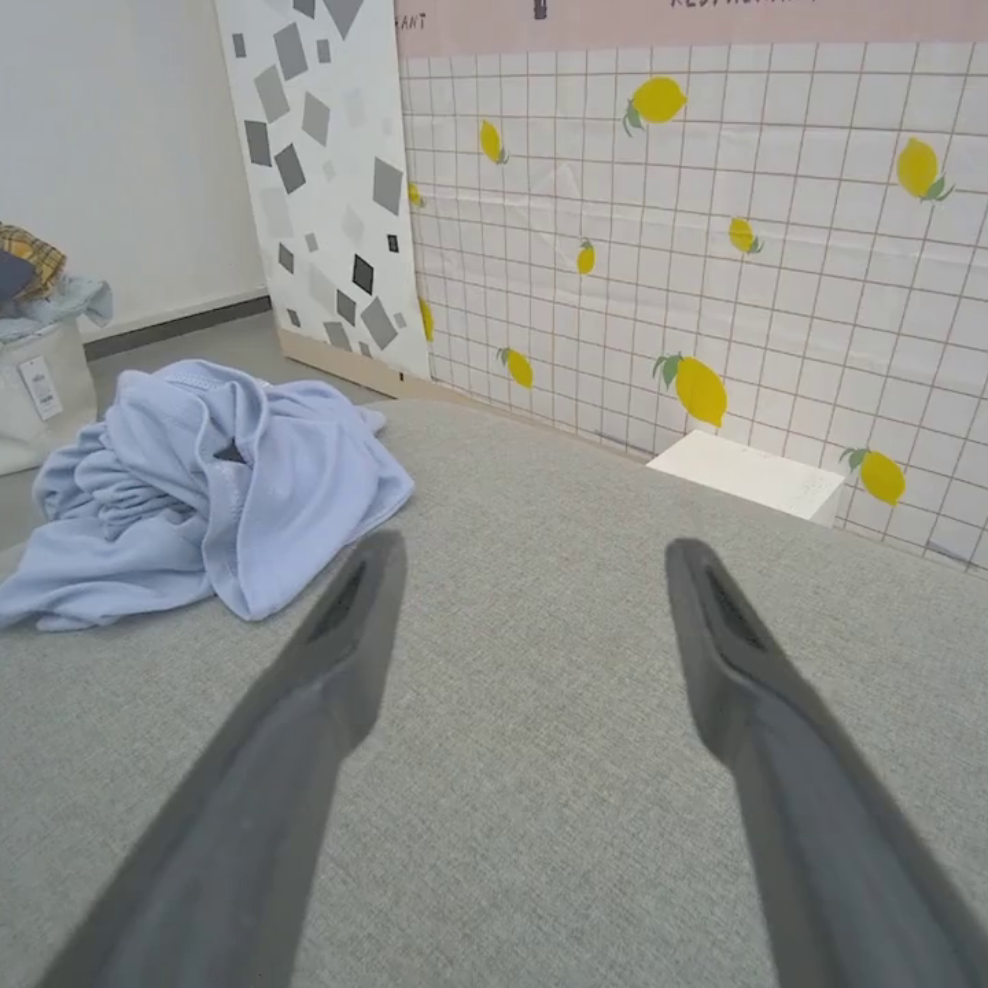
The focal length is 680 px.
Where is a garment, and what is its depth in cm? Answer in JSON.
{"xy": [207, 489], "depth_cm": 31.6}
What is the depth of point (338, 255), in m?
1.381
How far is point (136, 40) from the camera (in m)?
1.572
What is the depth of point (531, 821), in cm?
23.3
